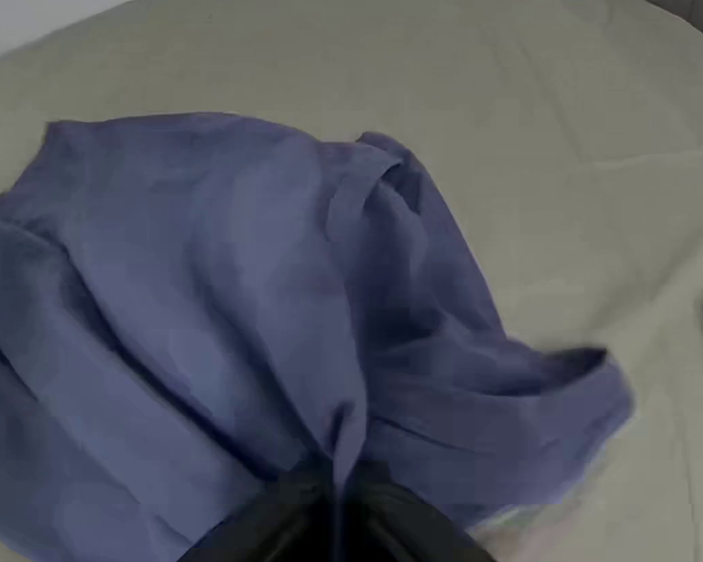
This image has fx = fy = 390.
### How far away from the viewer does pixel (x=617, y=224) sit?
~22.5 centimeters.

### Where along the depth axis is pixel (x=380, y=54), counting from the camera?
~34.8 centimeters.

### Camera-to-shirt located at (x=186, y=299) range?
~17.7 centimeters.

